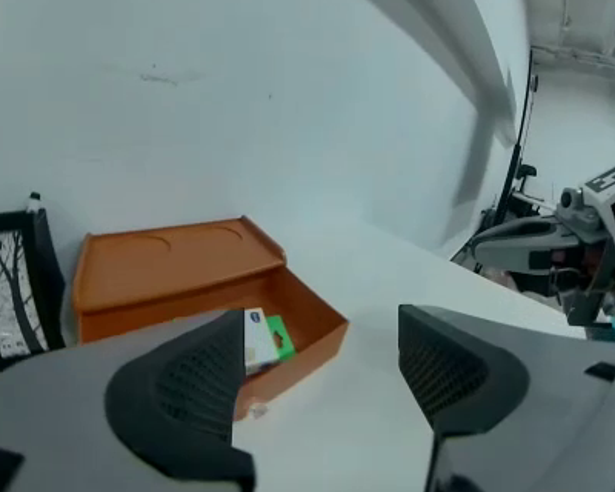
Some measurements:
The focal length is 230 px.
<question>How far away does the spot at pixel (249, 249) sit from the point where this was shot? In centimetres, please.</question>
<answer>About 35.9 centimetres.</answer>
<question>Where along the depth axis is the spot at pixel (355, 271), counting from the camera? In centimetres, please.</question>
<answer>About 47.9 centimetres.</answer>
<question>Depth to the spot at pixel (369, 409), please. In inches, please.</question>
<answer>About 9.6 inches.</answer>
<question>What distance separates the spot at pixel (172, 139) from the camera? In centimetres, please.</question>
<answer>About 31.8 centimetres.</answer>
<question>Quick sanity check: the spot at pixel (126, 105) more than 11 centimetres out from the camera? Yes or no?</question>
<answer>Yes.</answer>
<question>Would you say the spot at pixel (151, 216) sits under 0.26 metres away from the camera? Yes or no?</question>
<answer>No.</answer>
